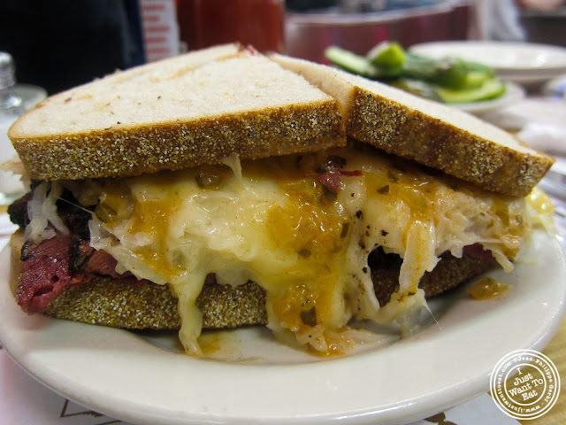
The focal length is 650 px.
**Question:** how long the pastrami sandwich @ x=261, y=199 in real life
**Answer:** 14.5cm

